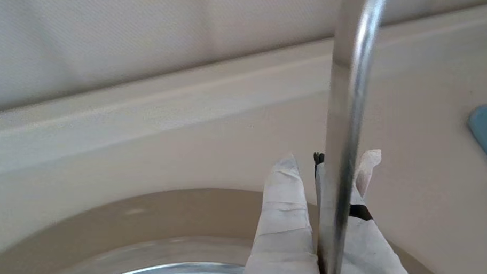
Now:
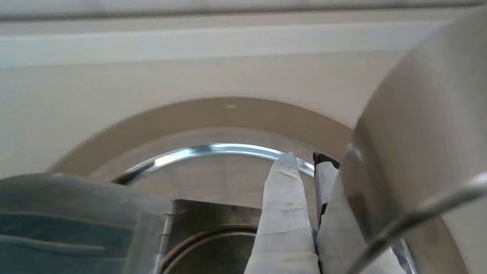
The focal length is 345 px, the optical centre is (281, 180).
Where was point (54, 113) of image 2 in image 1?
out of view
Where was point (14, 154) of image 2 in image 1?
out of view
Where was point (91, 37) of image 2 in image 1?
out of view
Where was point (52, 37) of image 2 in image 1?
out of view
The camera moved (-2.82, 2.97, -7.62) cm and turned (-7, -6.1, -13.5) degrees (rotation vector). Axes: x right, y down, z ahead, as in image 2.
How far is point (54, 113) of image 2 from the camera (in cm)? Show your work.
In image 1: out of view, so can't triangulate
Depth ≈ 25.1 cm
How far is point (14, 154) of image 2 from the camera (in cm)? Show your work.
In image 1: out of view, so can't triangulate
Depth ≈ 23.7 cm
